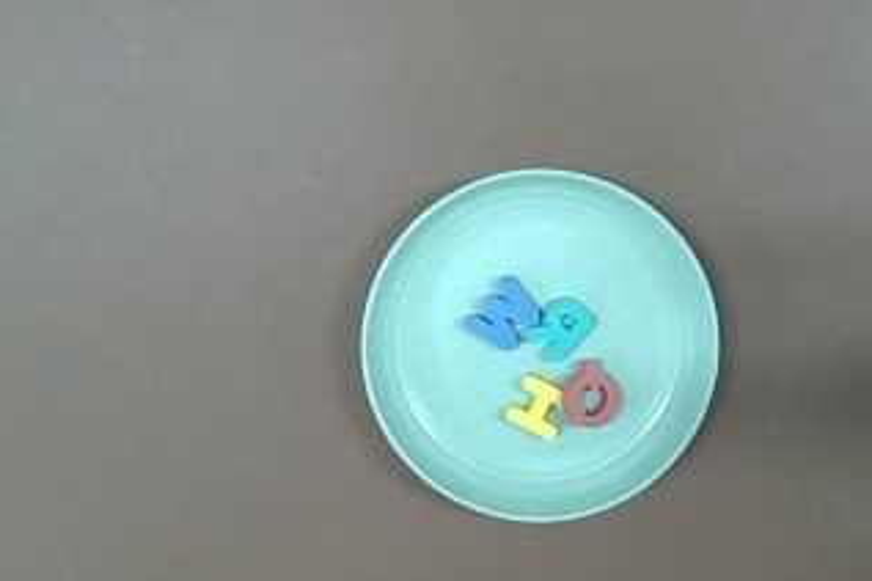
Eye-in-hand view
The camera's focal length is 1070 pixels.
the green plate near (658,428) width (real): 20.2 centimeters
